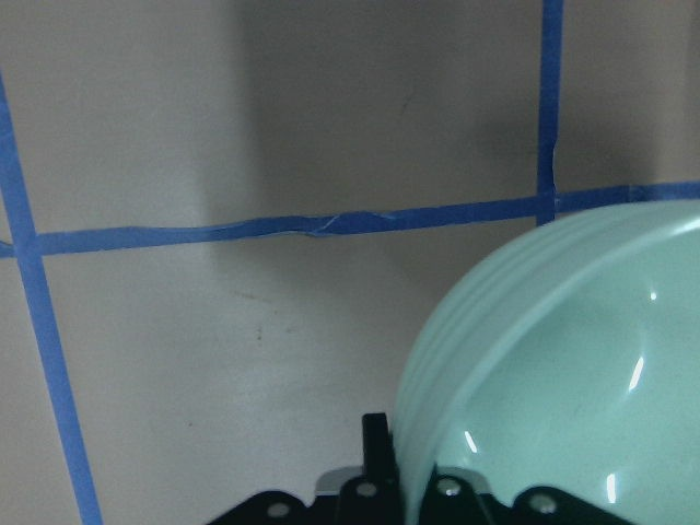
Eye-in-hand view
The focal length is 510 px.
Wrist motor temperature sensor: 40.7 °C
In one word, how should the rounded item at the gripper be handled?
Gently
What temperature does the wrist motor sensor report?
40.7 °C
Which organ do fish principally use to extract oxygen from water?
Fish principally use their gills to extract oxygen from water.
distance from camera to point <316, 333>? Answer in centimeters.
Approximately 25.0 centimetres.
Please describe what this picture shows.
A stack of pale green, bowl-like items is held at a black gripper above a grey surface marked with lines of blue tape.
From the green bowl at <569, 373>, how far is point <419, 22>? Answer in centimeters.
~15.7 centimetres
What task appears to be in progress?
The gripper appears to be handling a stack of bowls.
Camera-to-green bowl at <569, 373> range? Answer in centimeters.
Close to 16.5 centimetres.
